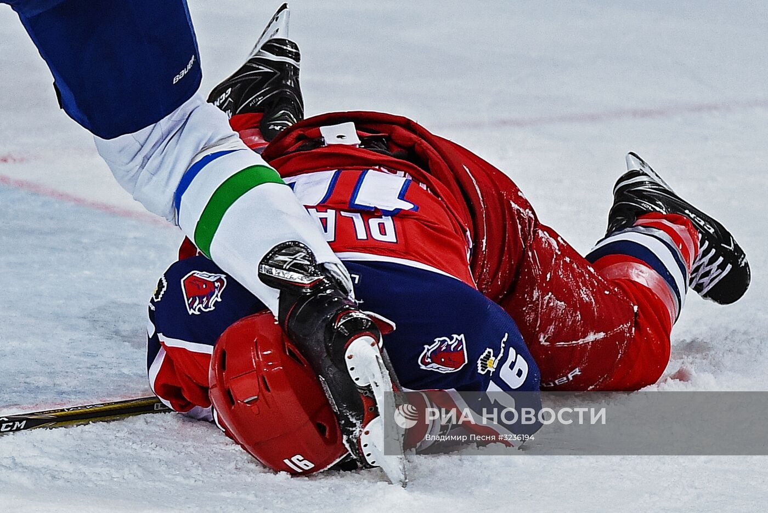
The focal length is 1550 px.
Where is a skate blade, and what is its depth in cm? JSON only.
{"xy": [384, 423], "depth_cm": 206.1}
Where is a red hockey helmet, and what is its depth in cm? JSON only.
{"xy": [272, 399], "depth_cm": 208.0}
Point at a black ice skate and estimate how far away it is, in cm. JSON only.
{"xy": [339, 352], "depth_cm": 202.7}
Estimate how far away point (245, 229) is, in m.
2.154
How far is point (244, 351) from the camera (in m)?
2.095
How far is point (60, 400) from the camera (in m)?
2.573
